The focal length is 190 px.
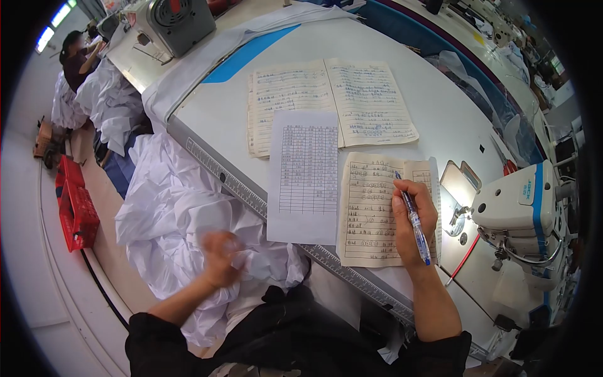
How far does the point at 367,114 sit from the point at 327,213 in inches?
7.05

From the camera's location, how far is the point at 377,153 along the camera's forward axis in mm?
285

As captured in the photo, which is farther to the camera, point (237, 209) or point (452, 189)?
point (237, 209)

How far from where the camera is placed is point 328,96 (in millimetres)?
297

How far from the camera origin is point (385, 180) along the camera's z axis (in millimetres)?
272

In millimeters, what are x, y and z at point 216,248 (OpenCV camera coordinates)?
(-142, 101, 326)

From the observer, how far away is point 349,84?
0.974 feet

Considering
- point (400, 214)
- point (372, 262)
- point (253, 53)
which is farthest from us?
point (253, 53)

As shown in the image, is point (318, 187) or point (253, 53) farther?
point (253, 53)

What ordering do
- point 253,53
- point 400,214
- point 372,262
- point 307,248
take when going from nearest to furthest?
1. point 400,214
2. point 372,262
3. point 307,248
4. point 253,53

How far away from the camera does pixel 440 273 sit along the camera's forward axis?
0.243 metres

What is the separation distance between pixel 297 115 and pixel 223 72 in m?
0.204

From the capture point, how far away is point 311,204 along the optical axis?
280 mm

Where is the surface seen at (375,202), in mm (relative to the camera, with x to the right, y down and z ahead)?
(120, 13, 269)

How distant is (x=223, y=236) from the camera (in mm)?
335

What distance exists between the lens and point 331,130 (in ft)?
0.946

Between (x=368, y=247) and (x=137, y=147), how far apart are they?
2.983 feet

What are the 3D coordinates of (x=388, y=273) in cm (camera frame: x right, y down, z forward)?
(14.5, 12.3, 25.5)

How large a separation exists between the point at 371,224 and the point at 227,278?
284 millimetres

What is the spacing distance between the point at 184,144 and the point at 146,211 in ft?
0.921

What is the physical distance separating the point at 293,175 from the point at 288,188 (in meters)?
0.021

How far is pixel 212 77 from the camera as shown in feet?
1.087

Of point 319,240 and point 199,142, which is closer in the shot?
point 319,240
